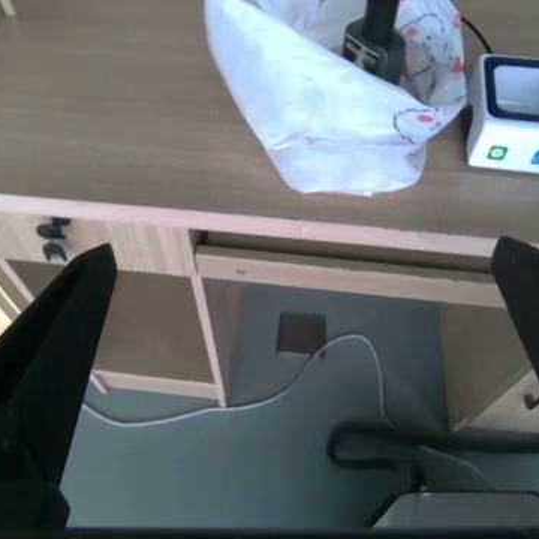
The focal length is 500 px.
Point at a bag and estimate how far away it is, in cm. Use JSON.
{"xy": [343, 126], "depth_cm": 44.5}
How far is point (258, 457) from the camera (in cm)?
104.7
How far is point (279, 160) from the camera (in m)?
0.477
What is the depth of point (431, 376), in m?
1.149
